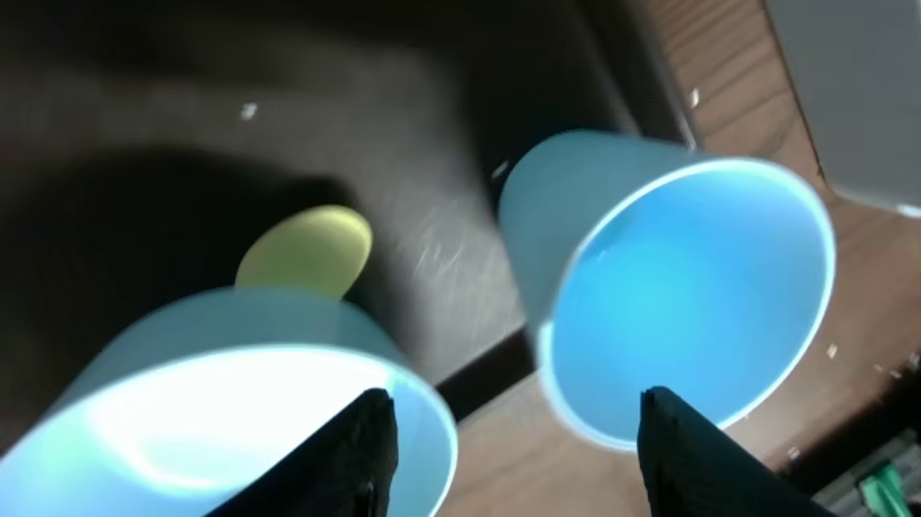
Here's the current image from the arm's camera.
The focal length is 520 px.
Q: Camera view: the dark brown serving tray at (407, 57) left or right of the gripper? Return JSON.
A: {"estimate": "left"}
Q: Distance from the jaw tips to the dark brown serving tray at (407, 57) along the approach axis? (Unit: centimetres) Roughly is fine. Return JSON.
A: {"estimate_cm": 10}
